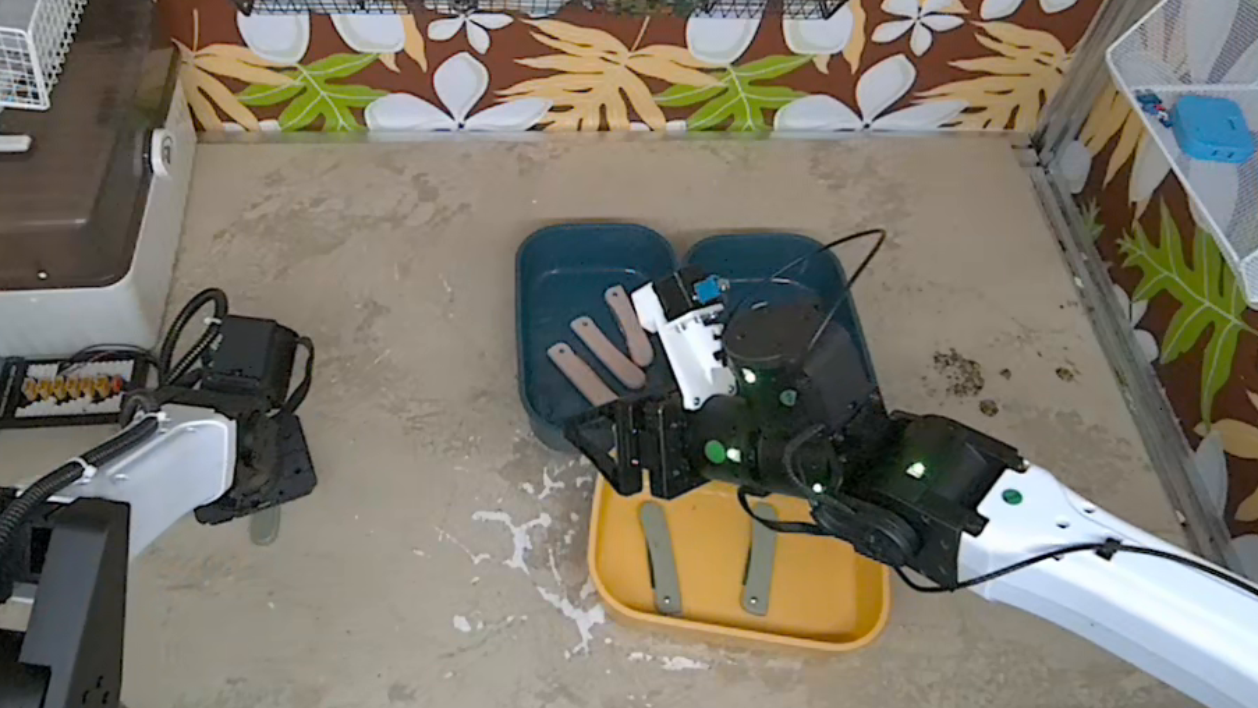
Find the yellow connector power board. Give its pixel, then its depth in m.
(28, 389), 0.987 m
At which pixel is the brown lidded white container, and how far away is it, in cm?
(71, 223), 87.8 cm
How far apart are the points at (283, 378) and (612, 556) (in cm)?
33.7
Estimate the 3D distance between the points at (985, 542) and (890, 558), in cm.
4.8
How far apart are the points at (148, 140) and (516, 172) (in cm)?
41.3
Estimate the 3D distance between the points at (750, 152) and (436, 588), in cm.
63.5
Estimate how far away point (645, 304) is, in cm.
70.2
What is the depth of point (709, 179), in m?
1.20
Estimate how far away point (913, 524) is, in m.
0.55
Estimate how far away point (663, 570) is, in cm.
89.1
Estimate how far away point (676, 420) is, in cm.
67.2
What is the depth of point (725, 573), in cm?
90.4
